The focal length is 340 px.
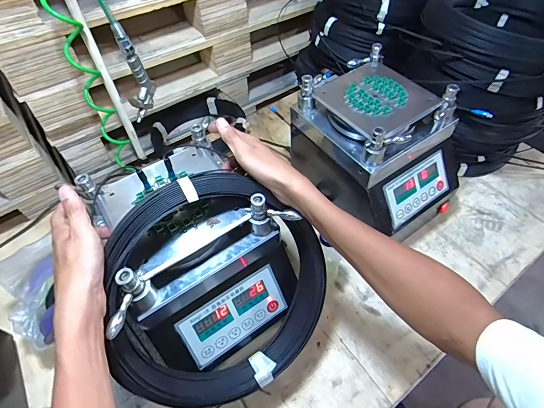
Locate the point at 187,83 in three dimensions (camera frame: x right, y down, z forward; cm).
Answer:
(-24.4, -35.4, 96.5)

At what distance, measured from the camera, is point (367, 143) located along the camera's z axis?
0.519 m

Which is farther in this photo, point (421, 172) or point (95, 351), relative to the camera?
point (421, 172)

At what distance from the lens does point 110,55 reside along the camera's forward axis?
79.1 centimetres

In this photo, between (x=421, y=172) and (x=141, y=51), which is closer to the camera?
(x=421, y=172)

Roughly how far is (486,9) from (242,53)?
617 millimetres

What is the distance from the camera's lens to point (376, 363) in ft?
1.954

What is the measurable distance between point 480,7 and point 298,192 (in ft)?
2.295

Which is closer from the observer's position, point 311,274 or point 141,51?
point 311,274

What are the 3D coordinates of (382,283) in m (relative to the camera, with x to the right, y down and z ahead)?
(0.128, 0.090, 0.394)

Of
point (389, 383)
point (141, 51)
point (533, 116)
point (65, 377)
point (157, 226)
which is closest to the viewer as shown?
point (65, 377)

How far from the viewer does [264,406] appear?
22.36 inches

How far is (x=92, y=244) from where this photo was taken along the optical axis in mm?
372

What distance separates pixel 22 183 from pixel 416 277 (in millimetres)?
933

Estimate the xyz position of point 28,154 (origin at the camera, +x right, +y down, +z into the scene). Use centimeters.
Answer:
(-58.9, -12.2, 82.3)

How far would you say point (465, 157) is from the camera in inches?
30.45

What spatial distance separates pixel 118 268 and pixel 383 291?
301 millimetres

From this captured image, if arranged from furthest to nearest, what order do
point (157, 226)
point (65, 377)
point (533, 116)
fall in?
point (533, 116), point (157, 226), point (65, 377)

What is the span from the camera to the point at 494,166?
78.4 cm

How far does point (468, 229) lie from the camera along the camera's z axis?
2.414 feet

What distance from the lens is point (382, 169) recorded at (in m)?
0.569

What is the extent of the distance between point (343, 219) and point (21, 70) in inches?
28.42

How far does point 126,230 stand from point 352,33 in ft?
2.351
